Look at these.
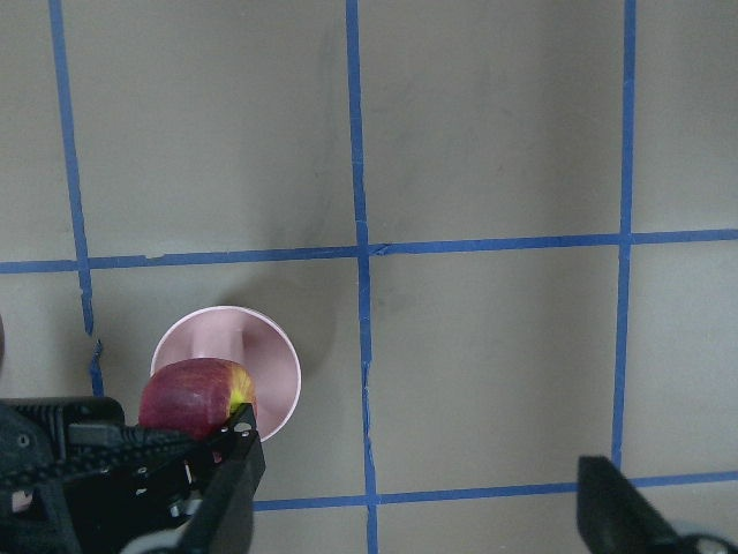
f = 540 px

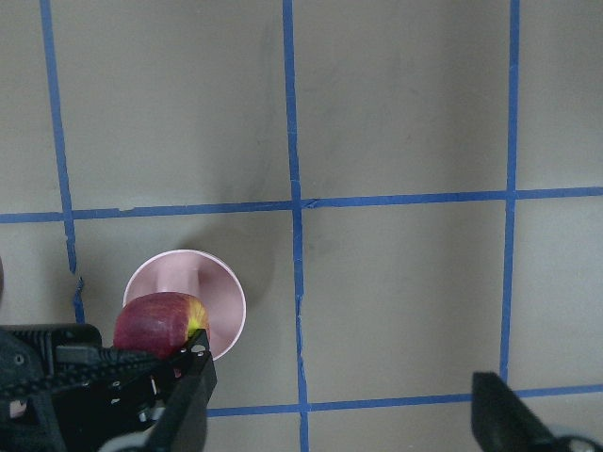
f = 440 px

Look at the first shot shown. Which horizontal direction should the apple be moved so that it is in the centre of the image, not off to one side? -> Right
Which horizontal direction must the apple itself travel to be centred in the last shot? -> Right
